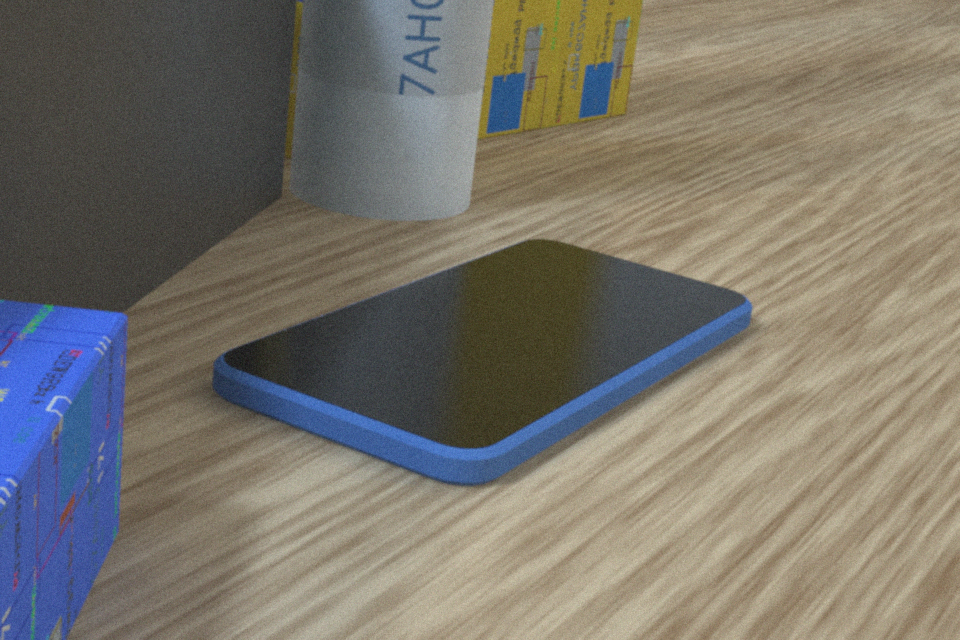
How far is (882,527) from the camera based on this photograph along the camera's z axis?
0.322 meters

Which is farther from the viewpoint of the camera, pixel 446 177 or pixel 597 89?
pixel 597 89

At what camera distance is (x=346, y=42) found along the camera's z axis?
0.477 metres

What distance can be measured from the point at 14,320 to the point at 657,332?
0.603 ft

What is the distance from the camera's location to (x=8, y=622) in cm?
20.8

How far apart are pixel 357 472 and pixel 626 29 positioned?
15.59 inches

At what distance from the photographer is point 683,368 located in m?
0.397

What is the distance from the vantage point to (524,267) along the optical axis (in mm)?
435

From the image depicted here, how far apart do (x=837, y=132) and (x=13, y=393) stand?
21.33 inches

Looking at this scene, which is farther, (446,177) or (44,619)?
(446,177)

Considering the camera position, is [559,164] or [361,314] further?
[559,164]

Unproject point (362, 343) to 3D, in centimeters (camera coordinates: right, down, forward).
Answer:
(-2.7, 0.5, 36.4)

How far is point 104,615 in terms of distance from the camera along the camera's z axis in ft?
0.840

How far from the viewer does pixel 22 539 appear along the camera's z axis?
211mm

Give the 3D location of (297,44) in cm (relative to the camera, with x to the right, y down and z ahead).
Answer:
(-6.2, -9.4, 53.6)

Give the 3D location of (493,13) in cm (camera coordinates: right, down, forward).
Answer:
(0.5, -11.7, 59.6)

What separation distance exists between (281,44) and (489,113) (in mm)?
151

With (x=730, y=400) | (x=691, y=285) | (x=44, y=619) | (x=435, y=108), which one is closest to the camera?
(x=44, y=619)

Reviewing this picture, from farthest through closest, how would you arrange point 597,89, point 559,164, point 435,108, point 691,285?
point 597,89
point 559,164
point 435,108
point 691,285

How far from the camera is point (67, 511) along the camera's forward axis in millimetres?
237

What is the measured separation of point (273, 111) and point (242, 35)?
43 millimetres

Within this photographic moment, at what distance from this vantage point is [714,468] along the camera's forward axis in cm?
34.0

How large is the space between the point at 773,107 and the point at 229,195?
1.222 feet
